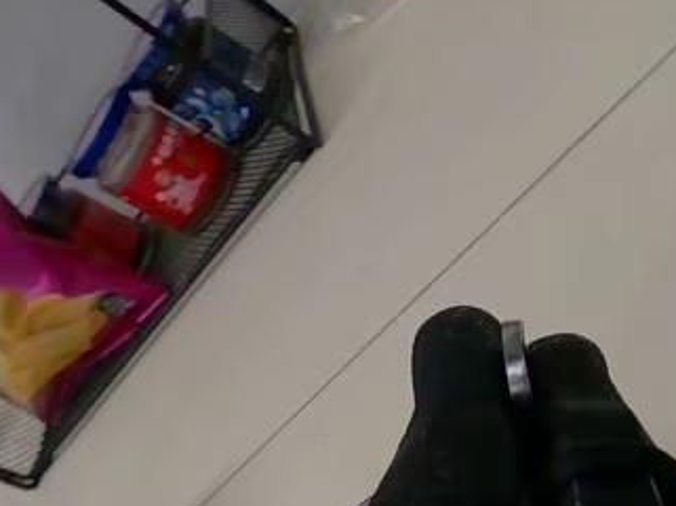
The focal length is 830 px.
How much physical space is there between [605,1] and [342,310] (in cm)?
14.6

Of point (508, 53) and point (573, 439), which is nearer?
point (573, 439)

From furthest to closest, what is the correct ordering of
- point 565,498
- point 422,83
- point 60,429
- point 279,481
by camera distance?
1. point 60,429
2. point 422,83
3. point 279,481
4. point 565,498

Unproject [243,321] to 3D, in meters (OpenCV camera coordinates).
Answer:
(-0.044, 0.033, 0.399)

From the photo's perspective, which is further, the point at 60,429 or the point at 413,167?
the point at 60,429

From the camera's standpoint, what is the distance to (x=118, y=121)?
1.594 feet

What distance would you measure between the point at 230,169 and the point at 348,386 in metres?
0.252

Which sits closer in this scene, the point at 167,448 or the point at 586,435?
the point at 586,435

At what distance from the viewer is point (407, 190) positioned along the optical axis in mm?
330

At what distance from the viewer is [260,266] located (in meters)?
0.416

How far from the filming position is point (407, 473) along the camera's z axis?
70mm

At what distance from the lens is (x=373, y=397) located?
272mm

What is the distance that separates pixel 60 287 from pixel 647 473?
1.503 feet

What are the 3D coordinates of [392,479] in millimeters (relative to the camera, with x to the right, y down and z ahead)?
(5, 20, 72)

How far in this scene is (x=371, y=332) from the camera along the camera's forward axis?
29.5 cm

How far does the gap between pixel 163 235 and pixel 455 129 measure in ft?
0.944

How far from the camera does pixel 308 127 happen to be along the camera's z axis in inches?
17.26

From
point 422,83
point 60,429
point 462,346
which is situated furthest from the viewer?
point 60,429

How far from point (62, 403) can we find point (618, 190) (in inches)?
16.78

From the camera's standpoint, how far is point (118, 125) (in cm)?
48.6

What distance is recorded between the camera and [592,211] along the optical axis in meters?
0.229

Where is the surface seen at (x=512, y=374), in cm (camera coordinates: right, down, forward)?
(1.8, 1.3, 8.6)

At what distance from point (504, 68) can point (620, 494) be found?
0.891 feet
